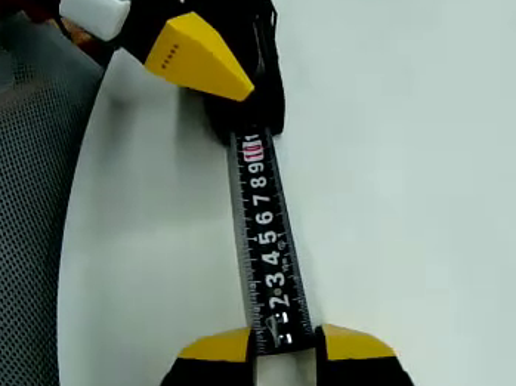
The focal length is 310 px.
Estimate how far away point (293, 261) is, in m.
0.127
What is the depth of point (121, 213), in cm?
16.5
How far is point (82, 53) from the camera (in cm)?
23.5
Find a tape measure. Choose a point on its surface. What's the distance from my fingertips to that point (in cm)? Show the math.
Where the fingertips would meet: pixel (298, 323), depth ≈ 12.5 cm
Tape measure: pixel (281, 326), depth ≈ 11.1 cm
Forward = object depth - fingertip depth = 11.1 - 12.5 = -1.4 cm
Right of the fingertips ≈ -0.7 cm
Down from the fingertips ≈ -0.6 cm
Straight-line distance = √(forward² + right² + down²) = √((-1.4)² + (-0.7)² + (-0.6)²) = 1.7 cm
